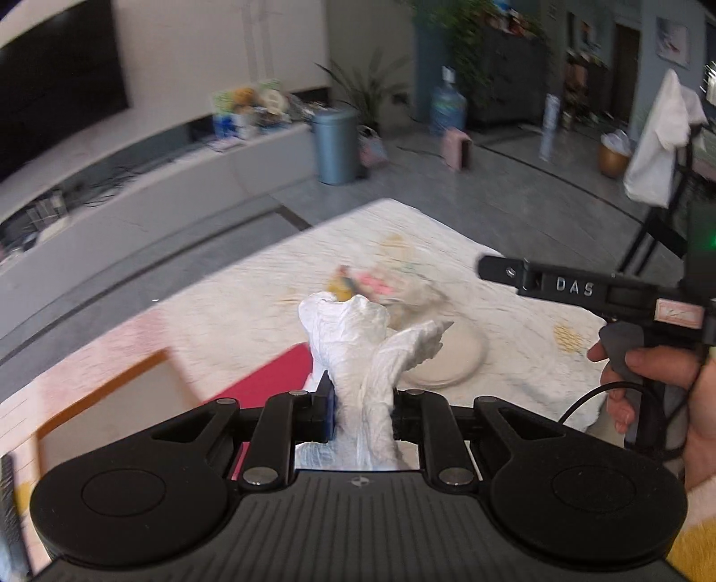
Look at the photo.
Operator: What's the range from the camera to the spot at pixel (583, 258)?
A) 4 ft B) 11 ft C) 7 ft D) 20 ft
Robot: A
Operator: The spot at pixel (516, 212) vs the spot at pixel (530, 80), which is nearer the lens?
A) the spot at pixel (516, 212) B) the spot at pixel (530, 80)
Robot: A
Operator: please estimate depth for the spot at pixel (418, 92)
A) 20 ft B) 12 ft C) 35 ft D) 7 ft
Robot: D
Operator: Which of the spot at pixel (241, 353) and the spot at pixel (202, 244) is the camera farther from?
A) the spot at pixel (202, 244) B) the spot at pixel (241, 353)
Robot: A
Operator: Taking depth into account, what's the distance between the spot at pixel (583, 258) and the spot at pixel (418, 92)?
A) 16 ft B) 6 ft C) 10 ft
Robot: B
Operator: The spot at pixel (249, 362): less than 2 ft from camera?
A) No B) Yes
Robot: B
